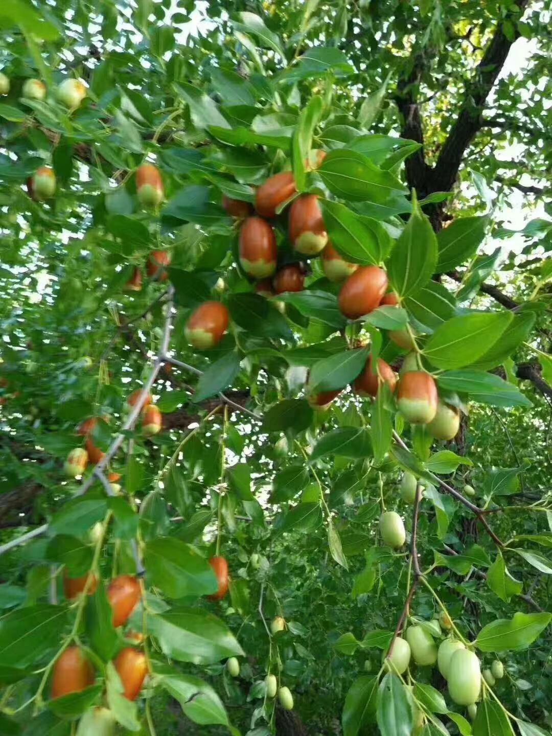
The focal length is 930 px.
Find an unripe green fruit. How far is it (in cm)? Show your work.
Pixel: (464, 677)
Endpoints: (463, 649), (464, 704)
Size in pixels = √((464 - 463)² + (704 - 649)²) = 55 px
Physical size ≈ 3.2 cm
Depth = focal length × physical size / size in pixels = 930 × 3.2 / 55 = 54.1 cm
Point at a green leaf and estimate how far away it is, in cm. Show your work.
Pixel: (413, 254)
Endpoints: (405, 296), (414, 196)
Size in pixels = √((414 - 405)² + (296 - 196)²) = 100 px
Physical size ≈ 4.7 cm
Depth = focal length × physical size / size in pixels = 930 × 4.7 / 100 = 43.7 cm
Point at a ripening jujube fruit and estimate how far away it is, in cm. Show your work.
Pixel: (257, 248)
Endpoints: (254, 217), (261, 277)
Size in pixels = √((261 - 254)² + (277 - 217)²) = 60 px
Physical size ≈ 3.1 cm
Depth = focal length × physical size / size in pixels = 930 × 3.1 / 60 = 48.0 cm
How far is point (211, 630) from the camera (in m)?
0.426
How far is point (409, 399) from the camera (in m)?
0.432
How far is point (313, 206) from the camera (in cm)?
45.4
